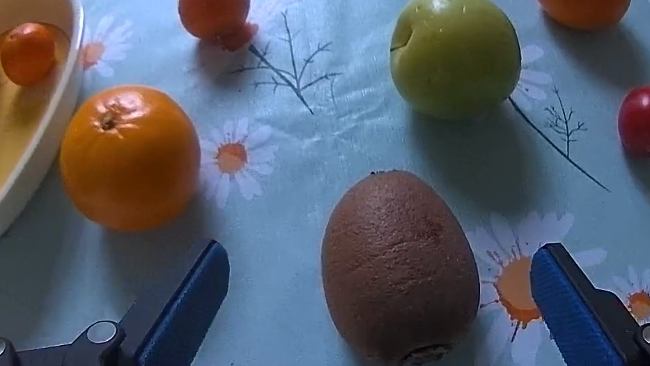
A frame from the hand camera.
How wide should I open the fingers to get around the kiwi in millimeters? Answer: 48
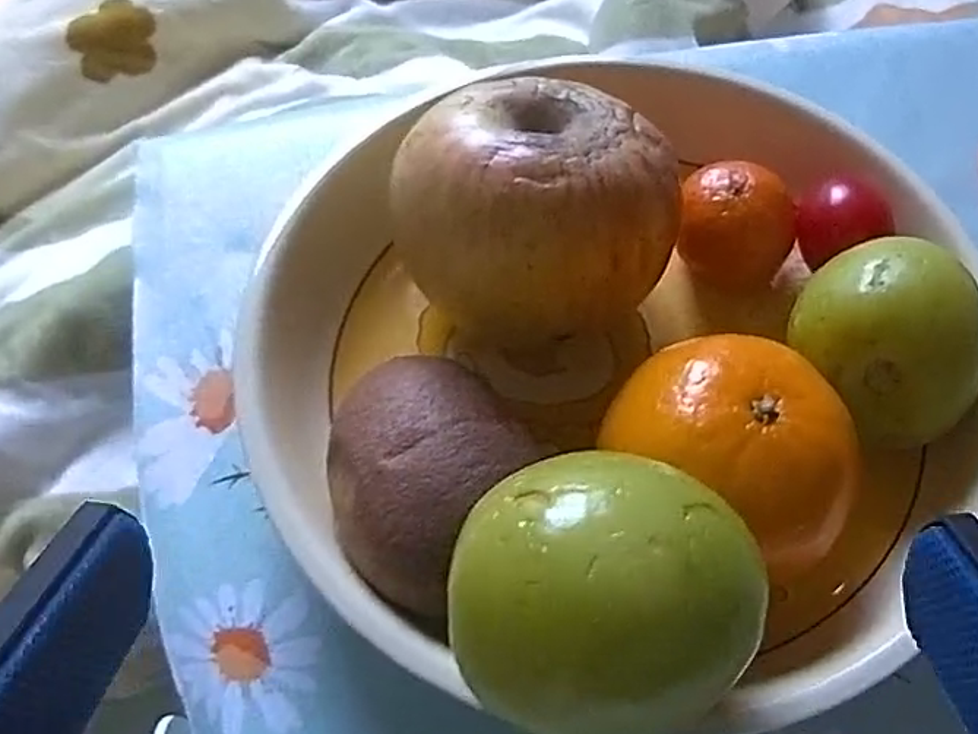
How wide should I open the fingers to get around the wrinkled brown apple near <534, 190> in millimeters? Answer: 69
